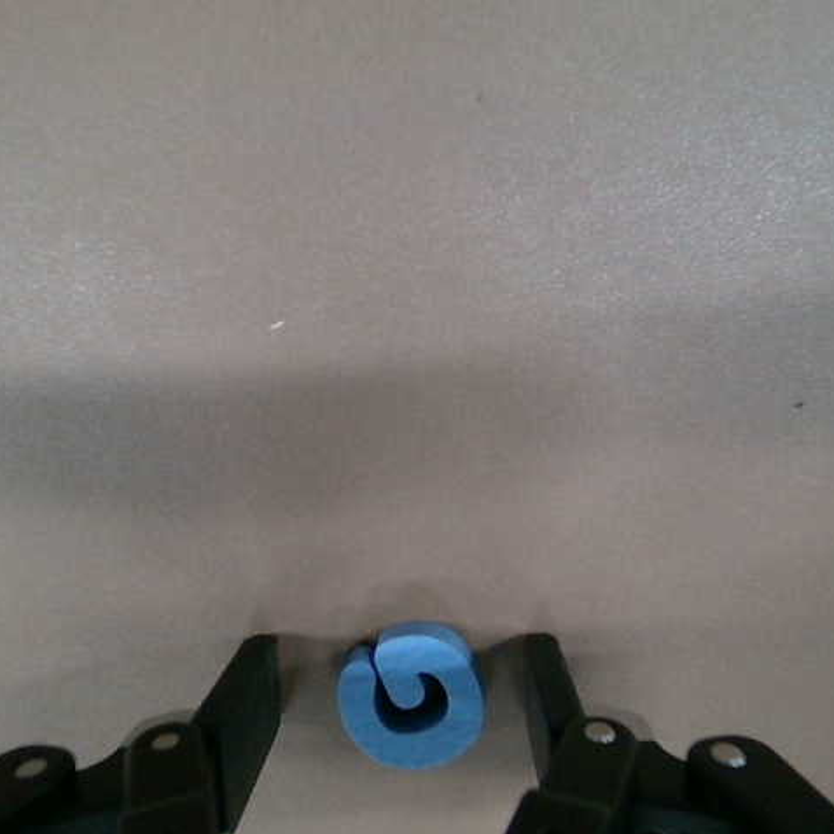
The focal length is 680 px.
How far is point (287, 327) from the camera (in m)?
0.142
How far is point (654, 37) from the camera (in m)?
0.133
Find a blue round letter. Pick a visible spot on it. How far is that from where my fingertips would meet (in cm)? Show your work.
Where the fingertips would meet: pixel (398, 668), depth ≈ 16.4 cm
Blue round letter: pixel (413, 698), depth ≈ 14.5 cm
Ahead = object depth − fingertip depth = 14.5 − 16.4 = -1.9 cm
Right of the fingertips ≈ 0.4 cm
Down from the fingertips ≈ 0.0 cm
Distance = √(ahead² + right² + down²) = √((-1.9)² + 0.4² + 0.0²) = 1.9 cm
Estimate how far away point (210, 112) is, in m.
0.136
